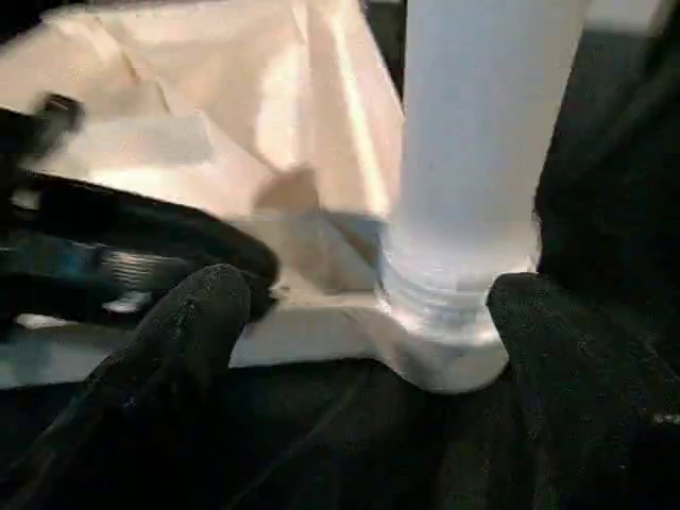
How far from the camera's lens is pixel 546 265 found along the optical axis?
0.667ft

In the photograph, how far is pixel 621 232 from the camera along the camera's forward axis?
0.713 feet

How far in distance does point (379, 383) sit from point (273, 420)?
41mm

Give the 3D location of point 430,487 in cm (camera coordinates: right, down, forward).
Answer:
(2.9, 7.2, 13.1)

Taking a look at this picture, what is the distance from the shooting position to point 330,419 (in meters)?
0.15

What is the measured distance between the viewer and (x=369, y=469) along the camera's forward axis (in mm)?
137

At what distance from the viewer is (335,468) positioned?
0.452 ft

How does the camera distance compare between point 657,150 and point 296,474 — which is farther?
point 657,150

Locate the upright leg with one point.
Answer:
(477, 158)

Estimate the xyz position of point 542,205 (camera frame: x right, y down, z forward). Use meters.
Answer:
(0.113, -0.030, 0.234)

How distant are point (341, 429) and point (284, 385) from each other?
2.8cm

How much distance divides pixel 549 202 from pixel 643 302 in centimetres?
7.4

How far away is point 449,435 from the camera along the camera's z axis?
0.14 meters

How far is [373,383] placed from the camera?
0.522ft

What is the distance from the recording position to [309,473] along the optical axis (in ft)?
0.45

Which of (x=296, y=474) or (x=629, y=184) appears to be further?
(x=629, y=184)
